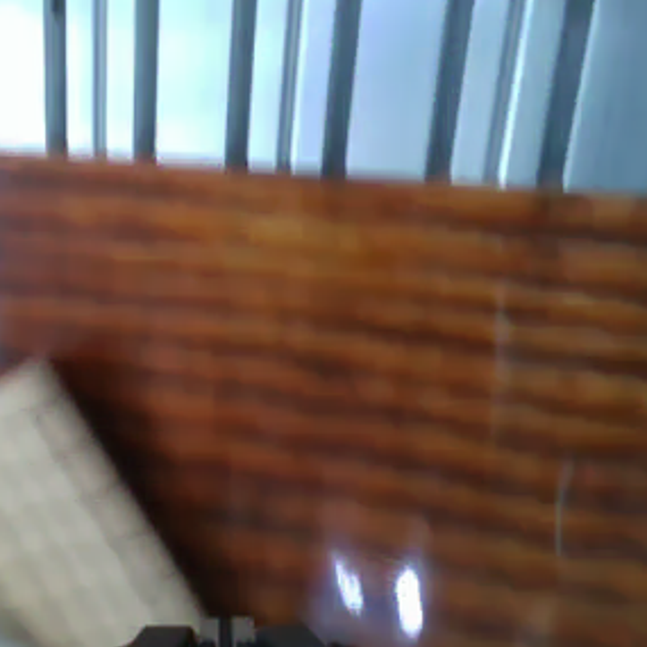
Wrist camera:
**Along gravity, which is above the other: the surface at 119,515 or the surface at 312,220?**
The surface at 119,515

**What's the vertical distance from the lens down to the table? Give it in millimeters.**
378 millimeters

